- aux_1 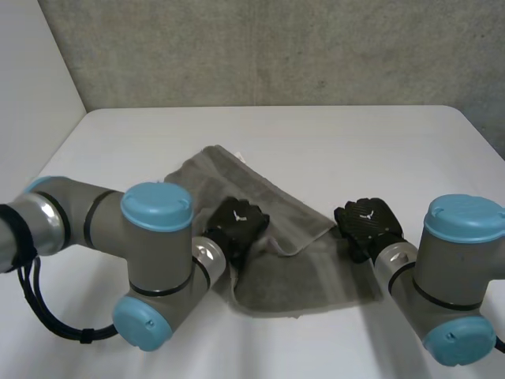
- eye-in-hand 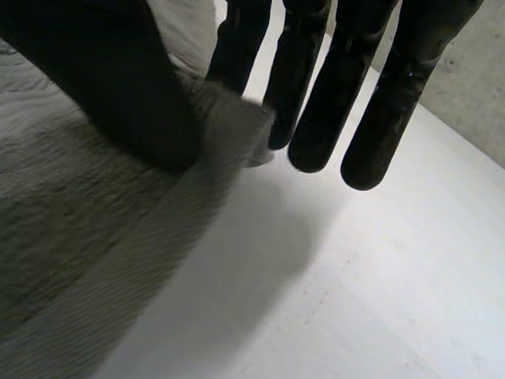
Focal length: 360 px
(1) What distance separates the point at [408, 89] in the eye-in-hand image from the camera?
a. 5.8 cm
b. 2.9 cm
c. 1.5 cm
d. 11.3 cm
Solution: d
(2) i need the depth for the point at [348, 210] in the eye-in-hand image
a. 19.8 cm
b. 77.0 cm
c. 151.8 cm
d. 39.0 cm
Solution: a
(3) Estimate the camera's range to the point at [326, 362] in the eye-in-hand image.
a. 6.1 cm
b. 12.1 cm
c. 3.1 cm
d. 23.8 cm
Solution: b
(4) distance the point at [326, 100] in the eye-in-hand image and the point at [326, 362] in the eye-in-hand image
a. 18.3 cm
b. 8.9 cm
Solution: b
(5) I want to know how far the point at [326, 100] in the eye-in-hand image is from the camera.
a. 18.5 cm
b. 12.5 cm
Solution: b
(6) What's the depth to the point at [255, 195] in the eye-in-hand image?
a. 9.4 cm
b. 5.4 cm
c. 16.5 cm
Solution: c
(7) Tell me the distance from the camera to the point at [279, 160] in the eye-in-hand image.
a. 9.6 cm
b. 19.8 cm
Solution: b
